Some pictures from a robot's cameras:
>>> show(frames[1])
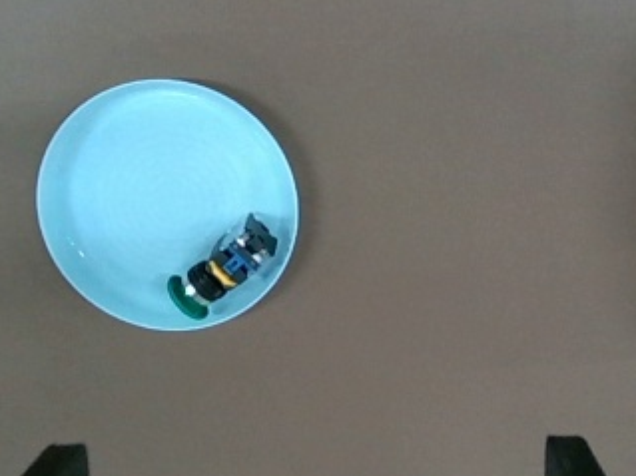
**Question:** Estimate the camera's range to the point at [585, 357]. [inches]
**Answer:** 23.1

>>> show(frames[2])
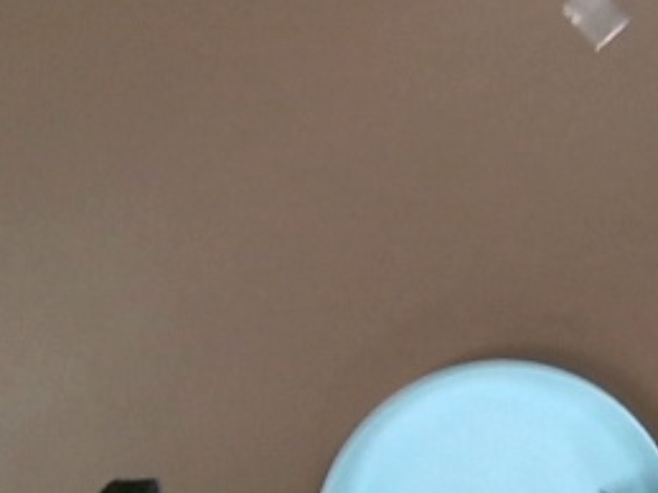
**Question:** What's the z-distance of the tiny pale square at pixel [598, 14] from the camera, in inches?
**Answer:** 19.3

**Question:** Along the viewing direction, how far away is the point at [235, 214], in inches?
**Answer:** 20.5

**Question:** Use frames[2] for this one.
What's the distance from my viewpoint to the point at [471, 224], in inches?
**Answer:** 19.9

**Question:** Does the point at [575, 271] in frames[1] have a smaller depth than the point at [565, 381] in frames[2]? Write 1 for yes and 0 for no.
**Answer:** 0

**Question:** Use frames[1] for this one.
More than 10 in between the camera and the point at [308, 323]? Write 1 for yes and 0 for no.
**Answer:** 1

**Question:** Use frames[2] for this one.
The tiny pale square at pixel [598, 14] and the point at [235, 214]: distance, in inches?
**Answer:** 8.4

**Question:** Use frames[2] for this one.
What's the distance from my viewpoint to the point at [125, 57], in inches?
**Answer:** 20.6

